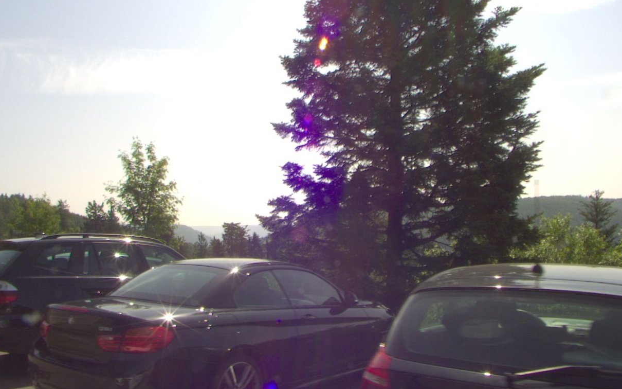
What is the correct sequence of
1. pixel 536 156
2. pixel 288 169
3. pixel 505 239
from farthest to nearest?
pixel 288 169
pixel 536 156
pixel 505 239

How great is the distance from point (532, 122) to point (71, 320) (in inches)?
387

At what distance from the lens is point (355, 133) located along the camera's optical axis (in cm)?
1078

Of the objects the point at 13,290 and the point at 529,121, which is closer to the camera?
the point at 13,290

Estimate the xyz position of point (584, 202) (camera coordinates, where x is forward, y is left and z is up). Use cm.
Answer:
(2365, -1238, -38)

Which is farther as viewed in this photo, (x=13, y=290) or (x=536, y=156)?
(x=536, y=156)

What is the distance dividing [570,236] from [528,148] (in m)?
8.95

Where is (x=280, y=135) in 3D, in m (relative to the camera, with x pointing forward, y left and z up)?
(13.63, 0.83, 1.50)

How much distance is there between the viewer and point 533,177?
11.5 m

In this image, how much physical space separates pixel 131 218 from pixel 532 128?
33.4ft

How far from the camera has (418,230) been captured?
447 inches

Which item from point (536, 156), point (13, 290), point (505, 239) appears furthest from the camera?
point (536, 156)

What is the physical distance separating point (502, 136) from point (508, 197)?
219 cm

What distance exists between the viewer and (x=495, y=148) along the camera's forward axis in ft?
36.1

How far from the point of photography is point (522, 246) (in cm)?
1102

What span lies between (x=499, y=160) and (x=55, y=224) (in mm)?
24525

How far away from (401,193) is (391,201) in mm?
272

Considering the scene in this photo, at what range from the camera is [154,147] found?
14.4 meters

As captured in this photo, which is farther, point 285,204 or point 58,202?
point 58,202

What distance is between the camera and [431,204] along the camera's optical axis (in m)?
10.9

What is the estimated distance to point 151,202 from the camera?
14141mm

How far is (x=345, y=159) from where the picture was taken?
12.6 metres

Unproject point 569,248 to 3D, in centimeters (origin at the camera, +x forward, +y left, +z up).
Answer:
(1690, -845, -173)
